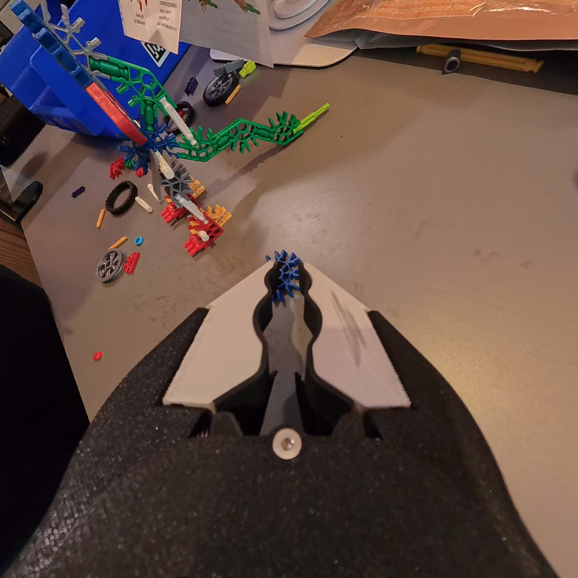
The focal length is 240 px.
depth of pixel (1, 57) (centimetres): 37.0
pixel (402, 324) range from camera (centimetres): 13.7
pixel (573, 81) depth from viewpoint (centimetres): 14.2
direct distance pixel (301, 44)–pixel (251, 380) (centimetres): 33.3
